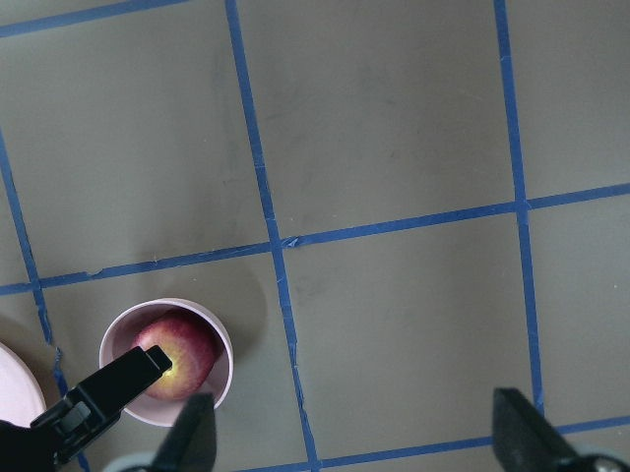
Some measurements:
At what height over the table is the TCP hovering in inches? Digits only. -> 11.0
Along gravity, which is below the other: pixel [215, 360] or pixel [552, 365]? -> pixel [552, 365]
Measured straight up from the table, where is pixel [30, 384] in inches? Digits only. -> 1.1
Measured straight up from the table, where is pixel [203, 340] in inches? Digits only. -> 1.7
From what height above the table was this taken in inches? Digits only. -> 16.9
